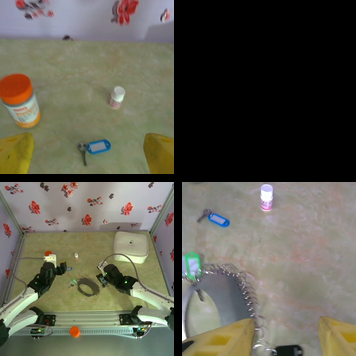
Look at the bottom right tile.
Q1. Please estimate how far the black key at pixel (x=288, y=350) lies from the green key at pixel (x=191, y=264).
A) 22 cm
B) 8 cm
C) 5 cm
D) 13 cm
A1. A)

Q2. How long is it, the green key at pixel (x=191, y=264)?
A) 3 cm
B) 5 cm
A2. B)

